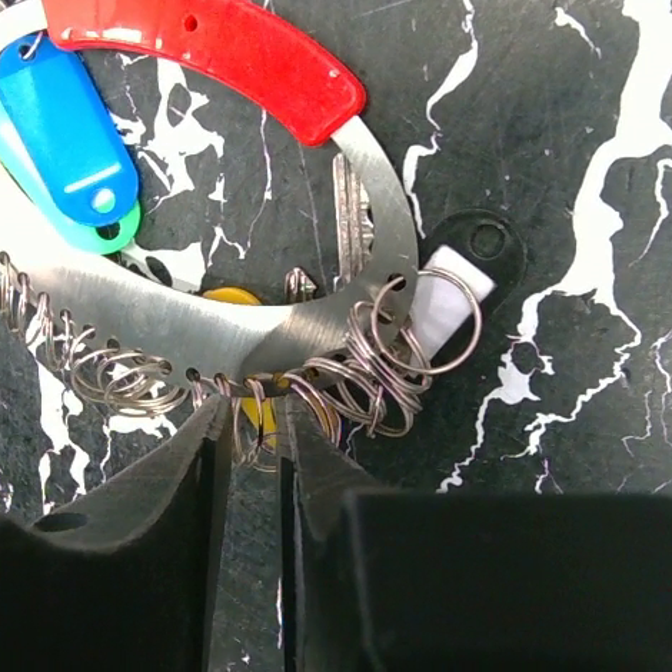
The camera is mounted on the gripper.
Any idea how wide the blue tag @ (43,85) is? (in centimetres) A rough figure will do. 2 cm
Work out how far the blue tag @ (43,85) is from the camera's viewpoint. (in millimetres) 149 mm
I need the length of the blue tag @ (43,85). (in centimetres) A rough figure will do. 5 cm
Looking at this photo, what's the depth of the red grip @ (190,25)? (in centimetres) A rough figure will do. 13 cm
